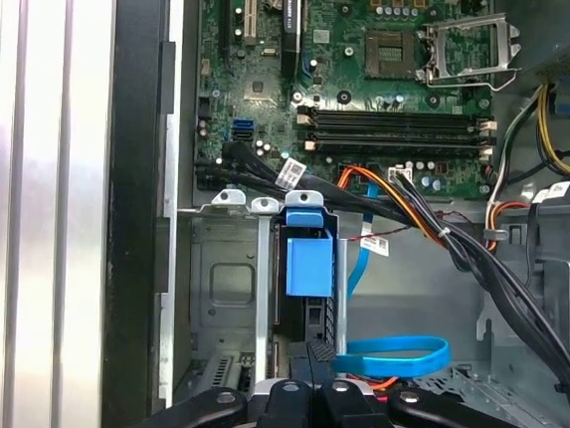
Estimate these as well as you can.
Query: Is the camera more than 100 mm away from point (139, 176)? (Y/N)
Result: Y
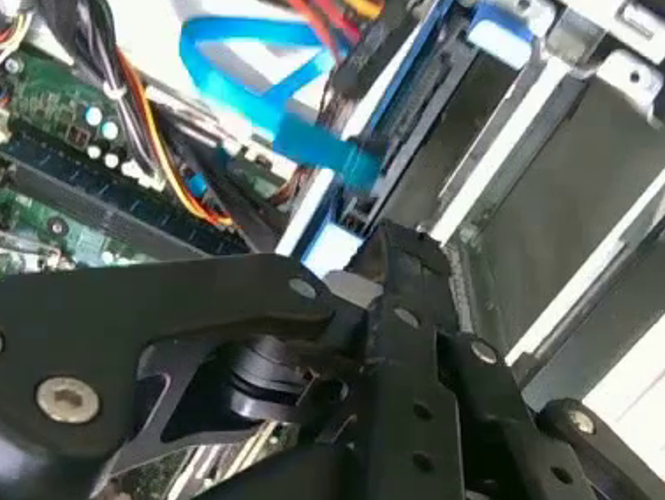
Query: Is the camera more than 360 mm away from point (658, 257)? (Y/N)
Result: N
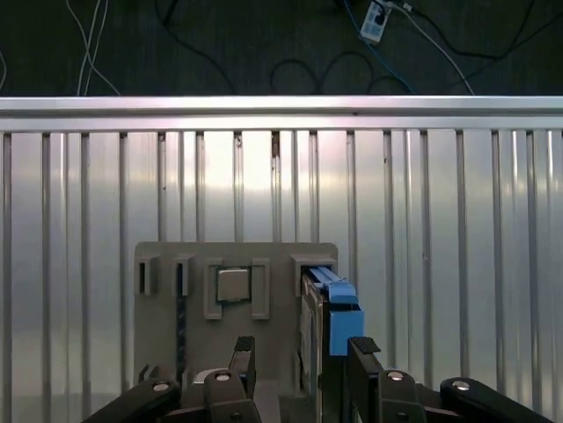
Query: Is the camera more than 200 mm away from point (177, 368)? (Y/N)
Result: Y
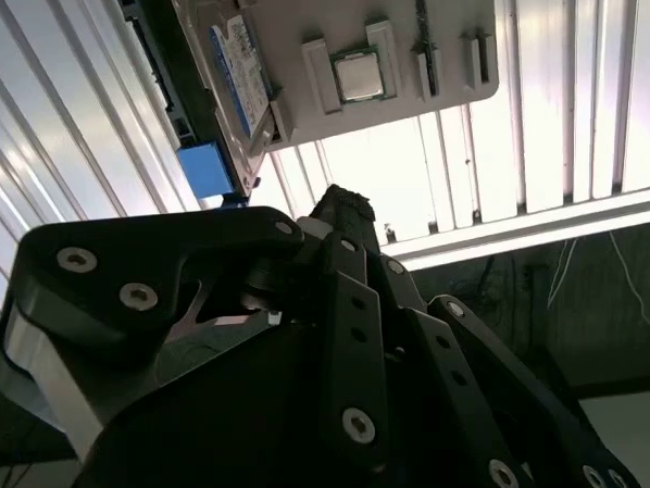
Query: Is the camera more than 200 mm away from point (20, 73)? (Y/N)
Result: Y
